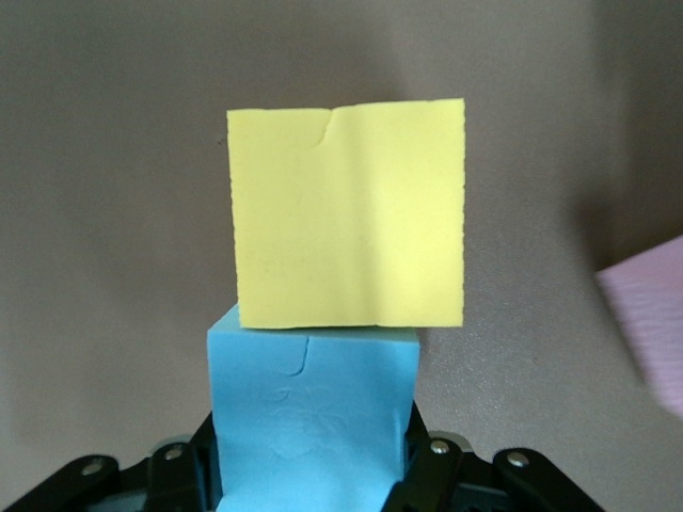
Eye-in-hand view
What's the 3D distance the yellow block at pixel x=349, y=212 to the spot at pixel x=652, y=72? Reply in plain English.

Straight-line distance, the yellow block at pixel x=349, y=212 to the spot at pixel x=652, y=72: 5.4 inches.

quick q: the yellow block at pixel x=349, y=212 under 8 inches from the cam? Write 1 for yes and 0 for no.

1

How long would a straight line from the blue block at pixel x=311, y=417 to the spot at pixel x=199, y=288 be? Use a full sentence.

The vector from the blue block at pixel x=311, y=417 to the spot at pixel x=199, y=288 has a length of 3.5 inches.

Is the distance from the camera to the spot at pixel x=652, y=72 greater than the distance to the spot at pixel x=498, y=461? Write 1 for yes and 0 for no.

1

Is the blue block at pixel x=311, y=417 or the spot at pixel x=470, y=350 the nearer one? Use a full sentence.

In the depth comparison of the blue block at pixel x=311, y=417 and the spot at pixel x=470, y=350, the closer one is the blue block at pixel x=311, y=417.

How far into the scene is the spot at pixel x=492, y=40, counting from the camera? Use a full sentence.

The estimated depth of the spot at pixel x=492, y=40 from the camera is 6.2 inches.

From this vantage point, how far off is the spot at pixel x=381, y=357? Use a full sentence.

From the look of it, the spot at pixel x=381, y=357 is 4.3 inches from the camera.

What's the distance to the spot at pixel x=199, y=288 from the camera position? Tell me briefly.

The depth of the spot at pixel x=199, y=288 is 6.9 inches.

